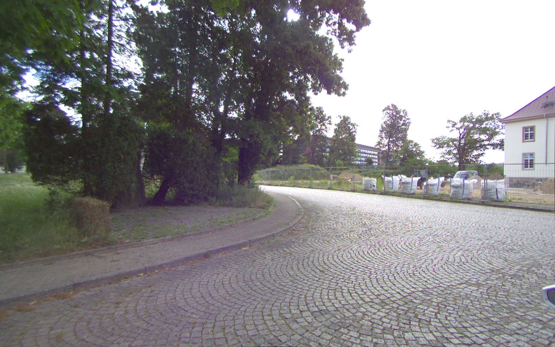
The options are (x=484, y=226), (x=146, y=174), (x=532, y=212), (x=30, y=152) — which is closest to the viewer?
(x=484, y=226)

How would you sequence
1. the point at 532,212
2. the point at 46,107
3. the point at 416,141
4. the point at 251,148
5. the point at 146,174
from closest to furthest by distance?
the point at 46,107 < the point at 532,212 < the point at 146,174 < the point at 251,148 < the point at 416,141

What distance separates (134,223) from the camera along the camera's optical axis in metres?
7.34

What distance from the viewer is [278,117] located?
21.4 meters

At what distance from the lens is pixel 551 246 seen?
19.3 feet

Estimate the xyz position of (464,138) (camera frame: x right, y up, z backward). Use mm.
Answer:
(48446, 9420, -74496)

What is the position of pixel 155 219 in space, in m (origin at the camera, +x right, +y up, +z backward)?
(-3.67, -1.24, -8.41)

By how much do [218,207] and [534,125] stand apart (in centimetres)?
4962

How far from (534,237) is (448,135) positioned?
83776 millimetres

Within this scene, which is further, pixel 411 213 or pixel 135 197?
pixel 135 197

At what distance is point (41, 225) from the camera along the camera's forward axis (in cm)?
618

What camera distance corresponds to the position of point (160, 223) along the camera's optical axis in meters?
7.57

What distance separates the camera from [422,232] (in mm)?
7566

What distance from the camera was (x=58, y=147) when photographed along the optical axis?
29.1 ft

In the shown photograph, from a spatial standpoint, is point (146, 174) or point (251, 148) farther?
point (251, 148)

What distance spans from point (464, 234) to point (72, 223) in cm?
973

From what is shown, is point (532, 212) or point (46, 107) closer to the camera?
point (46, 107)

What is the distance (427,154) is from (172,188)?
79719 millimetres

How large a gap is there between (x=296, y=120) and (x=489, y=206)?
37.3 feet

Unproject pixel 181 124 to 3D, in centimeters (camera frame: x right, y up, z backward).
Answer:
(-471, 236, -1359)

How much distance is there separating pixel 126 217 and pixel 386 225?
7.85 metres

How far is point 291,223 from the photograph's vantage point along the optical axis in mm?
8983

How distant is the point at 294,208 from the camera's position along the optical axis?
39.5 feet
